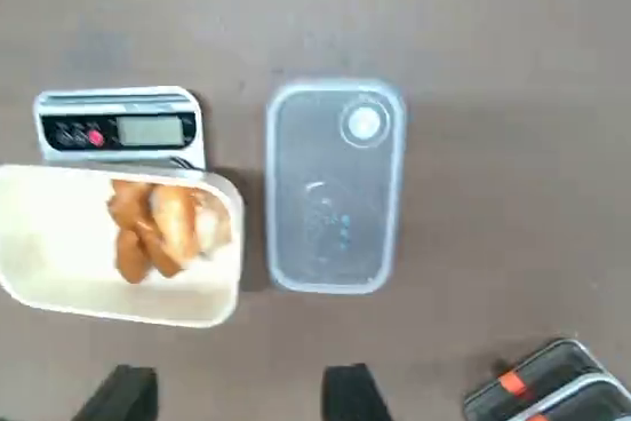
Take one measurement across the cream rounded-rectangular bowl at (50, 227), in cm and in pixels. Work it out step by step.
True size ~ 12.1 cm
Edges: (103, 317), (116, 166)
Size in pixels = sqrt((116 - 103)**2 + (317 - 166)**2) = 152 px
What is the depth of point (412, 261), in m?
0.404
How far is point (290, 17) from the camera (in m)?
0.342
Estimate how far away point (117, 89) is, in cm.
36.8
